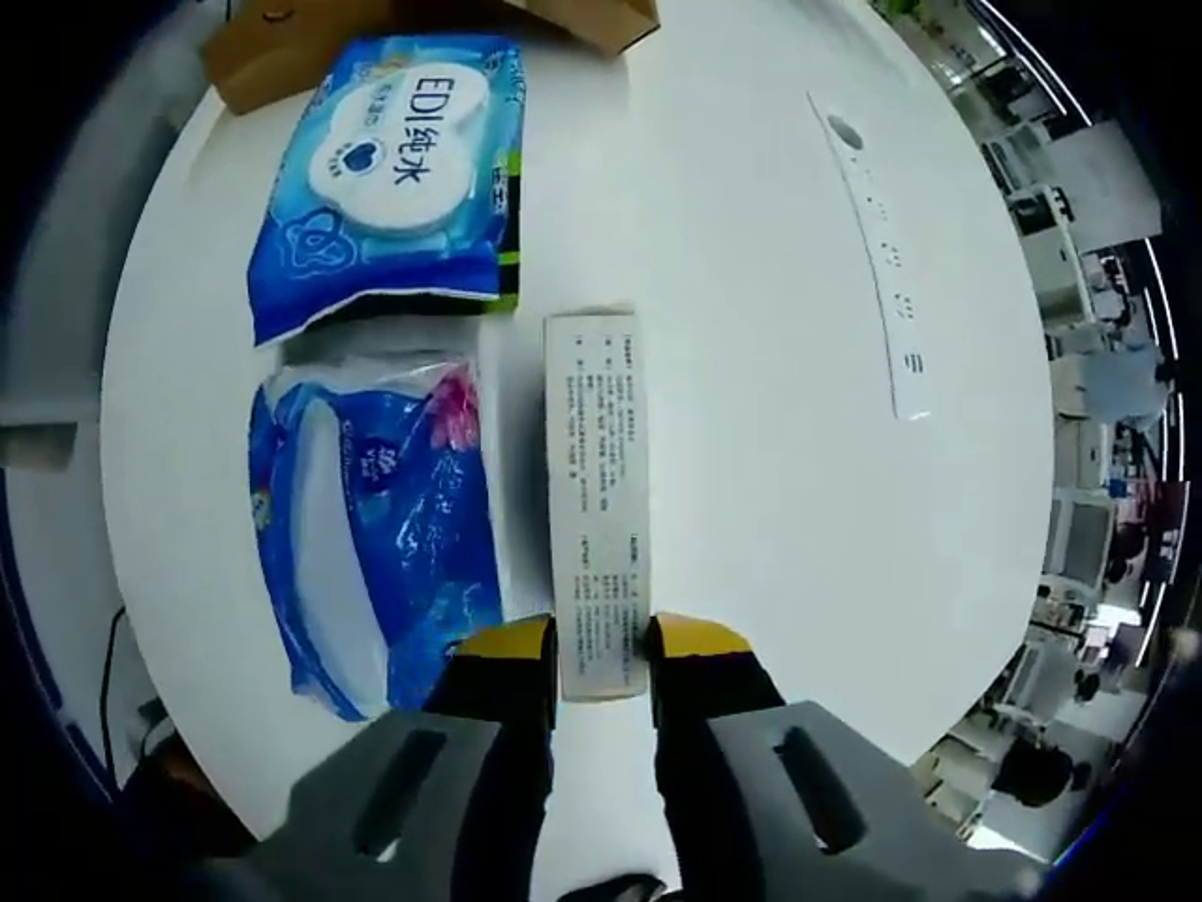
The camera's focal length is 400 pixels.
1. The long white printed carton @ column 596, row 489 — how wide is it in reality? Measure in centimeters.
Maybe 2.6 cm.
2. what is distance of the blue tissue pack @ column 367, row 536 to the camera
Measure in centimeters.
Roughly 9.8 cm.
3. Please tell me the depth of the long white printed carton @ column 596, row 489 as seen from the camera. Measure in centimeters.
Estimated at 10.3 cm.
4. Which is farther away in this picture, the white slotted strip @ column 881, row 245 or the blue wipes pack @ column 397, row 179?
The white slotted strip, it's more distant.
